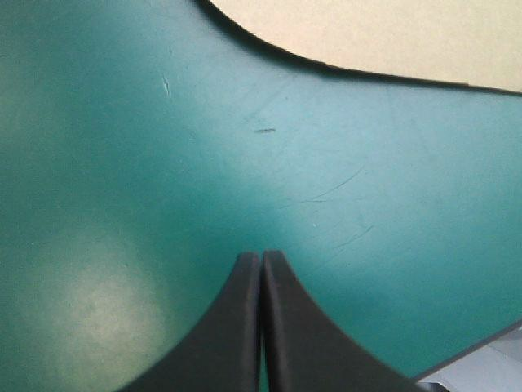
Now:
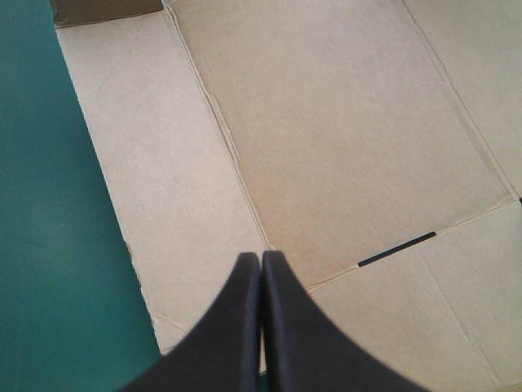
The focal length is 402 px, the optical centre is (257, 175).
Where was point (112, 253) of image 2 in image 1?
out of view
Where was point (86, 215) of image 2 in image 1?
out of view
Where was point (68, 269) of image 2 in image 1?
out of view
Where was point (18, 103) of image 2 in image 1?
out of view
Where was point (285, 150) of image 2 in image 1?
out of view
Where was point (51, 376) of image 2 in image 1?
out of view
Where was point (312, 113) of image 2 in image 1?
out of view
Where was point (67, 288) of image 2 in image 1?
out of view
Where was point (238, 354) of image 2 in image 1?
on the gripper
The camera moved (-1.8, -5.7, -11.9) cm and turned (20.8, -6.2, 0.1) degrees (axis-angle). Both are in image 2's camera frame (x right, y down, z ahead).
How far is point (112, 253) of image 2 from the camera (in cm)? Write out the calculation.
Match in image 1: out of view, so can't triangulate
Depth by eye ≈ 33.9 cm
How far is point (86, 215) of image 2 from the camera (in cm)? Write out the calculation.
Match in image 1: out of view, so can't triangulate
Depth by eye ≈ 35.6 cm
